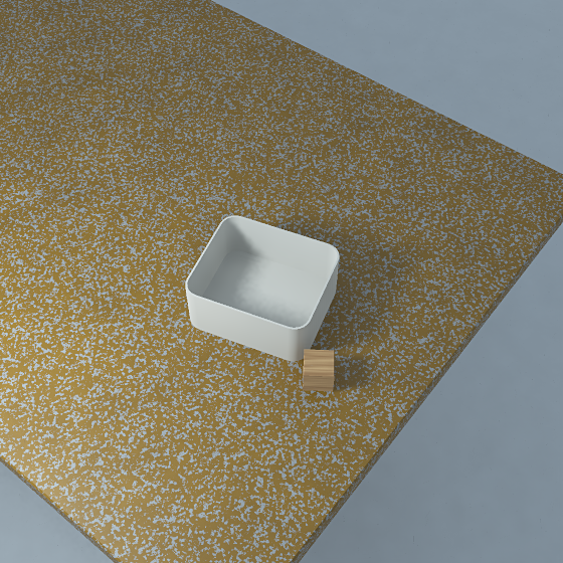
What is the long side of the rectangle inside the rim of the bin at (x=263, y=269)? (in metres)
0.144
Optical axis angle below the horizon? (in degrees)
53
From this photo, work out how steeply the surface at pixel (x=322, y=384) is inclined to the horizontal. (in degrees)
90
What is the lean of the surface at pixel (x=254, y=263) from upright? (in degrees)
90
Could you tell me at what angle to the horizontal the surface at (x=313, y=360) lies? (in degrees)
0
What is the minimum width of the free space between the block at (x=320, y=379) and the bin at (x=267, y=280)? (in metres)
0.007
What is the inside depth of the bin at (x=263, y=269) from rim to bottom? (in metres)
0.064
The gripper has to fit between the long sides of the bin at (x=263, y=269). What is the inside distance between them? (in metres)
0.123
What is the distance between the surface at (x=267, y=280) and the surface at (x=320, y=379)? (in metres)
0.164
